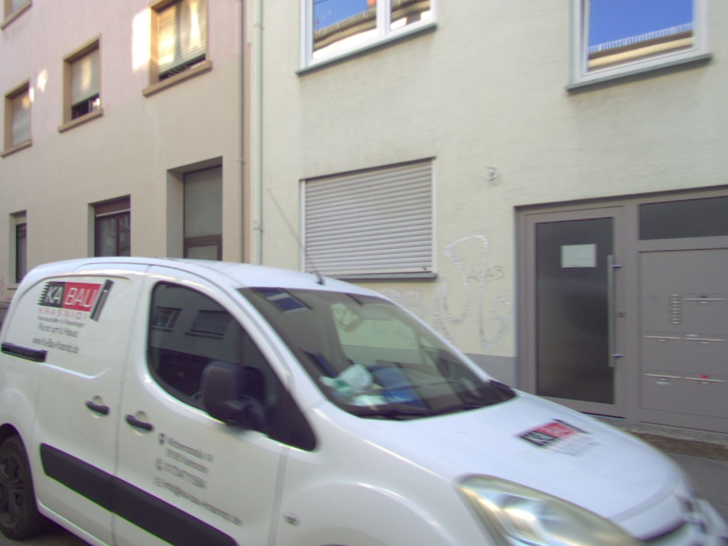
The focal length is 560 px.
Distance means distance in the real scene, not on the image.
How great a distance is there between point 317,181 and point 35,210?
8755 millimetres

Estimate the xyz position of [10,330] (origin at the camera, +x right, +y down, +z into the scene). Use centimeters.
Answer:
(-237, 37, 354)

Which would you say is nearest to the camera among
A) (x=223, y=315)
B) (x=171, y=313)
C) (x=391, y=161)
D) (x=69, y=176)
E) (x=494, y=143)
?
(x=171, y=313)

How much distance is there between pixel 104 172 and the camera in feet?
34.9

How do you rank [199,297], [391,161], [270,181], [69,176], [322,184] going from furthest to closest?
[69,176]
[270,181]
[322,184]
[391,161]
[199,297]

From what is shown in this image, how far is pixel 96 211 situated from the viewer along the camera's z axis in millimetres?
11064

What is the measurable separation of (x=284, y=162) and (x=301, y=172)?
1.30 ft

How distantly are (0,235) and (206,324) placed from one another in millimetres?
13795

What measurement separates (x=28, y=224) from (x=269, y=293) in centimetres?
1289

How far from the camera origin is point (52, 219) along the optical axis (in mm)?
11978

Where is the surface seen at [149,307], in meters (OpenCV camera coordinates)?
(-1.08, 0.17, 2.73)

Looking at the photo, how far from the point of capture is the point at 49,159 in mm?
12176

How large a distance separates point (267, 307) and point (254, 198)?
5899 millimetres

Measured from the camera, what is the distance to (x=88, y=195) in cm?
1098

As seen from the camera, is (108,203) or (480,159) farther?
(108,203)

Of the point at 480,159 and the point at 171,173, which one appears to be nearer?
the point at 480,159

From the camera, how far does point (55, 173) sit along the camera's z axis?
12.0 m

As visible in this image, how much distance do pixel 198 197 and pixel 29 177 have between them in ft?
19.6

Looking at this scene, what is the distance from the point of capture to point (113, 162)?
10.5 meters

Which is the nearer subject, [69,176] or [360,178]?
[360,178]

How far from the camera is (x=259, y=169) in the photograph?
791 centimetres

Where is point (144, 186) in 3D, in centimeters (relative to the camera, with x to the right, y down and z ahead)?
(-398, -152, 982)

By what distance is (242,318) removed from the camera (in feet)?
10.9
